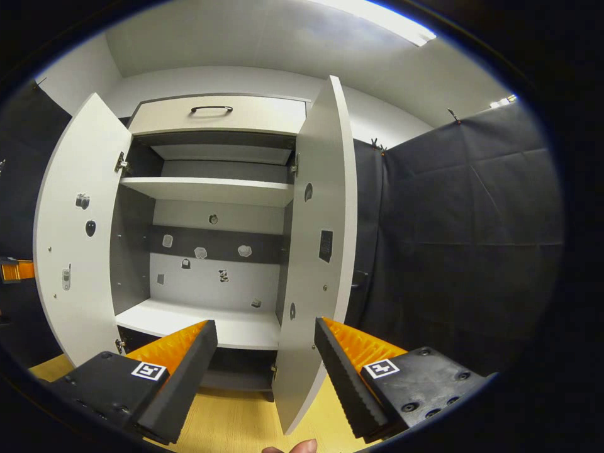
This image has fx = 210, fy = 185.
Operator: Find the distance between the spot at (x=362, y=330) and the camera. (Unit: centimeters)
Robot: 107.7
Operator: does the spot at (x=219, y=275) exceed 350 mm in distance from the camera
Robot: yes
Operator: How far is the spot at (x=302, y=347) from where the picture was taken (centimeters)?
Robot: 26.8
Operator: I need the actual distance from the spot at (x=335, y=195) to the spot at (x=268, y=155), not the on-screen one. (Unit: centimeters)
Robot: 48.4
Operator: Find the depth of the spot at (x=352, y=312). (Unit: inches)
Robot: 43.6
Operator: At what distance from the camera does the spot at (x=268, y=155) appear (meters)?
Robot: 0.635
